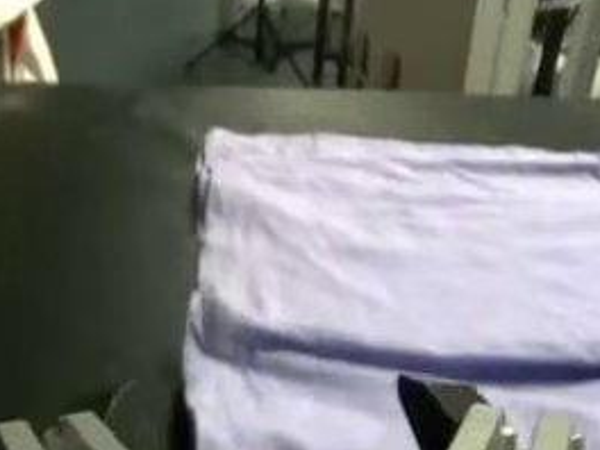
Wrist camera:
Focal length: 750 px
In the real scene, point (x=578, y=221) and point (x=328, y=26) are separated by 3.142 metres, point to point.
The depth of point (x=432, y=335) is 0.319 metres.
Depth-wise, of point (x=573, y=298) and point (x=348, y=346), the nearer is point (x=348, y=346).
